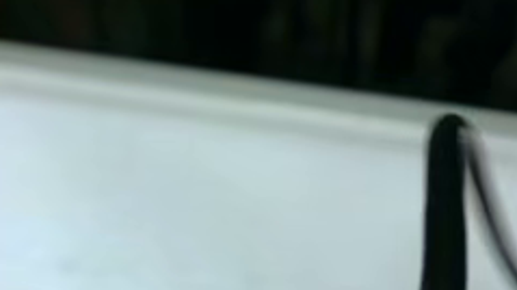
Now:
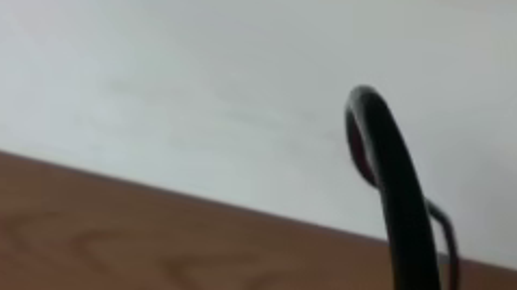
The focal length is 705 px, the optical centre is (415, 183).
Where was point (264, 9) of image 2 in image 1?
[209, 185]
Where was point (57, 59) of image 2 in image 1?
[4, 242]
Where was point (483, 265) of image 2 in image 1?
out of view
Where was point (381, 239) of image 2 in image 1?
out of view
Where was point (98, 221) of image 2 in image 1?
out of view
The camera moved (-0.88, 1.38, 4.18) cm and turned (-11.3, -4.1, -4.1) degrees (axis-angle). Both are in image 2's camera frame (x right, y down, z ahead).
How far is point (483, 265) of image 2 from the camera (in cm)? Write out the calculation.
Same point in image 1: out of view, so can't triangulate
Depth ≈ 83.3 cm
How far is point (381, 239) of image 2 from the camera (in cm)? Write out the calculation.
Same point in image 1: out of view, so can't triangulate
Depth ≈ 84.8 cm
